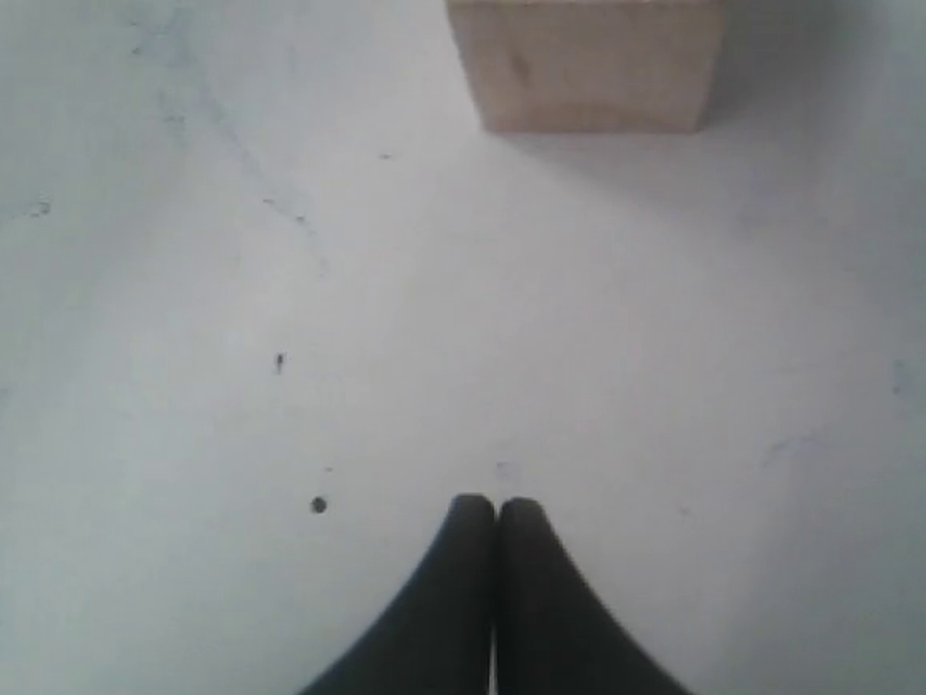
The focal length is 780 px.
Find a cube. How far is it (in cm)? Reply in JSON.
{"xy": [553, 64], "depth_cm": 19.8}
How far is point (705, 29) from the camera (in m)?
0.178
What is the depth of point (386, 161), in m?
0.239
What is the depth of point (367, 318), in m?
0.232
